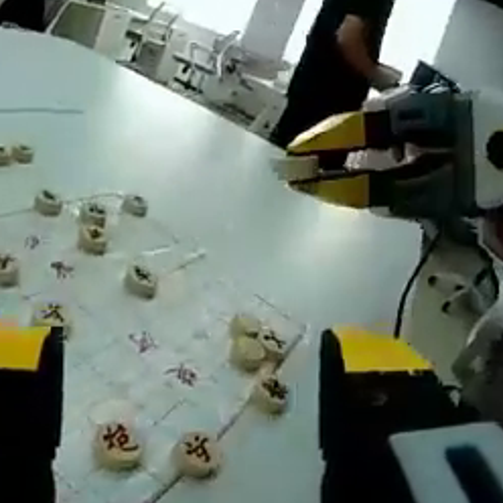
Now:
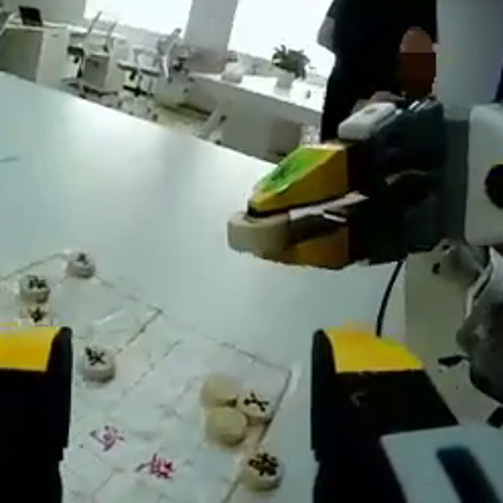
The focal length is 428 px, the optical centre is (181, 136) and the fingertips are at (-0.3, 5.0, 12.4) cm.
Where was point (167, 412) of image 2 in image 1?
[198, 333]
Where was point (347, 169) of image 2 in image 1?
[365, 128]
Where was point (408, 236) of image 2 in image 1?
[423, 198]
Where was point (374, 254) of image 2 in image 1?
[392, 204]
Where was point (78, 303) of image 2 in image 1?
[130, 234]
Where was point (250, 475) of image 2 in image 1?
[262, 396]
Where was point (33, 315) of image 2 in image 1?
[91, 233]
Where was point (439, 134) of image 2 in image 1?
[450, 113]
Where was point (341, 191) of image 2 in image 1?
[360, 145]
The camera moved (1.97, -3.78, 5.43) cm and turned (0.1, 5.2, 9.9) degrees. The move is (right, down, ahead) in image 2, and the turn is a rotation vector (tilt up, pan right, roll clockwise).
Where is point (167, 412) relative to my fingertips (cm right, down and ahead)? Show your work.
In image 1: (198, 333)
Lens distortion: too large to triangulate
Estimated depth: about 24.1 cm
Right of the camera: about -0.9 cm
Down from the camera: about 18.3 cm
Offset = (right, down, depth) - fingertips = (-0.9, 18.3, 24.1) - (-0.3, 5.0, 12.4) = (-0.6, 13.3, 11.7) cm
Between the fingers? no
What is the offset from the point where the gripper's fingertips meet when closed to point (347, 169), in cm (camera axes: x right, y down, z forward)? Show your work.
In image 1: (365, 128)
Lens distortion: too large to triangulate
Estimated depth: about 17.4 cm
Right of the camera: about 7.2 cm
Down from the camera: about 1.4 cm
Offset = (right, down, depth) - fingertips = (7.2, 1.4, 17.4) - (-0.3, 5.0, 12.4) = (7.5, -3.6, 5.0) cm
Between the fingers? no
